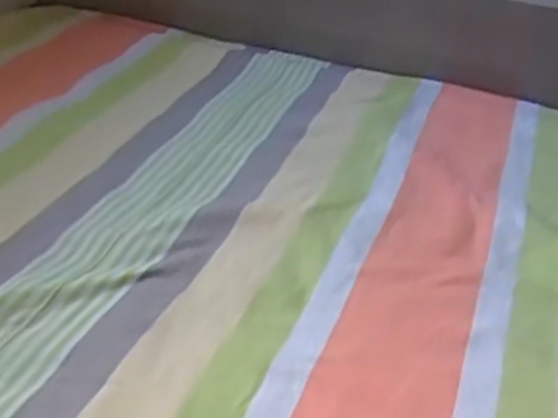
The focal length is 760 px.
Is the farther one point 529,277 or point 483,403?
point 529,277

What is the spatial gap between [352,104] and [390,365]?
532 millimetres

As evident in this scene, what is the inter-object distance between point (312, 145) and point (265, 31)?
15.63 inches

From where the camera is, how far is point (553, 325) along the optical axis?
72.6cm

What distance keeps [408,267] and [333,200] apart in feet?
0.479

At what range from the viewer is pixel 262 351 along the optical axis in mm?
634

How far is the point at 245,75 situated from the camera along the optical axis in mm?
1130

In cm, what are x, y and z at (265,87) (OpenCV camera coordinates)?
(-2.0, -17.9, 110.7)

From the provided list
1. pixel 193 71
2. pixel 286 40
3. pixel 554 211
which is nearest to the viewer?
pixel 554 211

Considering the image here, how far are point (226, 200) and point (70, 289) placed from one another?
0.750ft

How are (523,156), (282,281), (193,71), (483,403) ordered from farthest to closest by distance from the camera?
(193,71) > (523,156) > (282,281) > (483,403)

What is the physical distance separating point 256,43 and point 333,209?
0.528 meters

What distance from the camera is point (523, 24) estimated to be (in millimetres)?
1156

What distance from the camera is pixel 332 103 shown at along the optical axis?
107.5cm

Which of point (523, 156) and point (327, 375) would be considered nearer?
point (327, 375)

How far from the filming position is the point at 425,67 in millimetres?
1165

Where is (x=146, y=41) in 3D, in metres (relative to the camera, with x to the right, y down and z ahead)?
(-0.208, -0.265, 1.193)

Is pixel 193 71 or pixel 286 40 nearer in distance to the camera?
pixel 193 71

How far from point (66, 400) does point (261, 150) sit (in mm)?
454

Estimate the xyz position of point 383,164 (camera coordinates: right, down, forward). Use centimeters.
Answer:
(12.5, -5.4, 90.9)

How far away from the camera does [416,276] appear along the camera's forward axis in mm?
732

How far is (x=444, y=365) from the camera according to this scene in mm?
642

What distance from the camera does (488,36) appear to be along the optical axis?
1.154 metres
